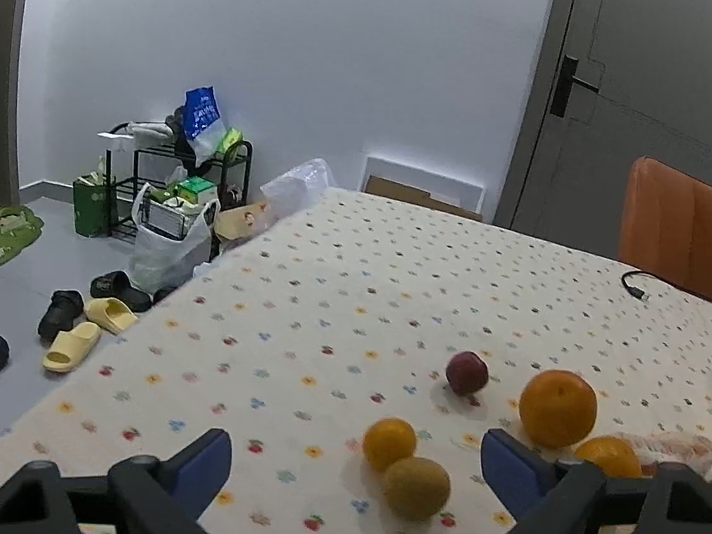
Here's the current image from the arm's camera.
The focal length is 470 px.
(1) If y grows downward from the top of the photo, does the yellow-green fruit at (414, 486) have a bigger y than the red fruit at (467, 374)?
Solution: yes
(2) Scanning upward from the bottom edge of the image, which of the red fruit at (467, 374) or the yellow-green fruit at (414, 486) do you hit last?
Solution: the red fruit
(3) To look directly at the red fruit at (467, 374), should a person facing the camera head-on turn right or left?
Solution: left
